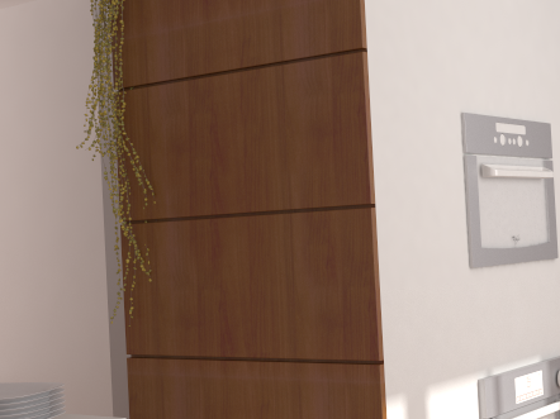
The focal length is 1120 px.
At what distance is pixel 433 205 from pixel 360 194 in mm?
324

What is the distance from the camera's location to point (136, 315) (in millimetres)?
3362

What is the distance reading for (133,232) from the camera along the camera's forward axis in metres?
3.36

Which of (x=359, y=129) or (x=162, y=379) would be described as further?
(x=162, y=379)

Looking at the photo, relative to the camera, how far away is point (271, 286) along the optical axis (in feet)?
10.0

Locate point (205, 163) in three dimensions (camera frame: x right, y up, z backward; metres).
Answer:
(-0.21, 0.13, -3.19)

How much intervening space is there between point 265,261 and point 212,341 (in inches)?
11.8

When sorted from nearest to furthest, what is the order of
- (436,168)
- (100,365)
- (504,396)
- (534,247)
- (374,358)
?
(374,358) < (436,168) < (504,396) < (534,247) < (100,365)

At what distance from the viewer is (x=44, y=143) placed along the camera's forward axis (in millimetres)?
6160

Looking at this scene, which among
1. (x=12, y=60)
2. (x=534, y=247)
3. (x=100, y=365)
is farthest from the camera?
(x=12, y=60)

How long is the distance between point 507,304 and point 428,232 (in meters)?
0.52

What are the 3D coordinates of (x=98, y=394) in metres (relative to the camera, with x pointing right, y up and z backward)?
(-0.95, -0.97, -5.93)

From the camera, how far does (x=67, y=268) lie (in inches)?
239

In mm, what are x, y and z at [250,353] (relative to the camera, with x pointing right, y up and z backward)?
(-81, -398, -3100)

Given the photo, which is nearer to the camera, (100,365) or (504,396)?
(504,396)

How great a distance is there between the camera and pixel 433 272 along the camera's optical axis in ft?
10.1

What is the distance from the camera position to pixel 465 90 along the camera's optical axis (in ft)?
10.8

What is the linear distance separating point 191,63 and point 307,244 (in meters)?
0.65

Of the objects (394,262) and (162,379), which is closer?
(394,262)

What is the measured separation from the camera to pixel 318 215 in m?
2.96

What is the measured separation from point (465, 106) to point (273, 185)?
2.17 ft

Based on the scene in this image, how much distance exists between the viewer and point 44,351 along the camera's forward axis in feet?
20.3

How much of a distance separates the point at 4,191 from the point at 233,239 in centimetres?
354
